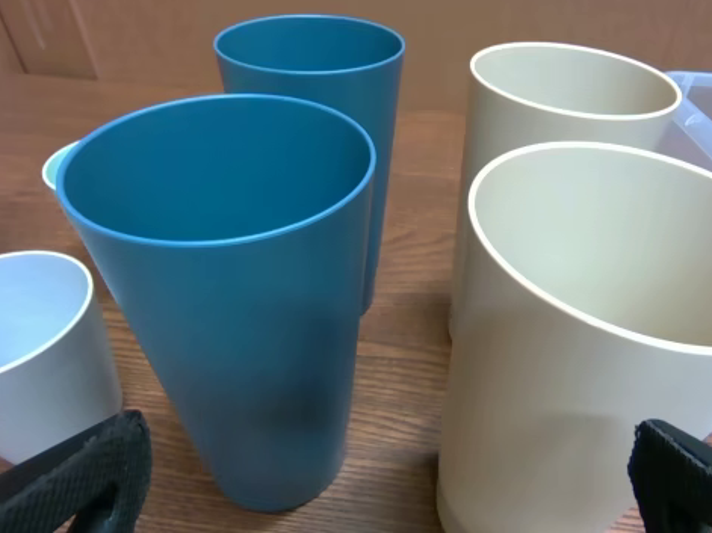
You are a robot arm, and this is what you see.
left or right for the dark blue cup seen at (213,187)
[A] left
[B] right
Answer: A
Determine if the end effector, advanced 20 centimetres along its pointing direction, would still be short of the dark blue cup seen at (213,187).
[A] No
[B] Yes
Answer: A
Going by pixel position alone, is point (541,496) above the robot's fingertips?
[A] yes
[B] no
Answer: B
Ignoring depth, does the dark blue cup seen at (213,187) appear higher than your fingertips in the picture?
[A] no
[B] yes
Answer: B
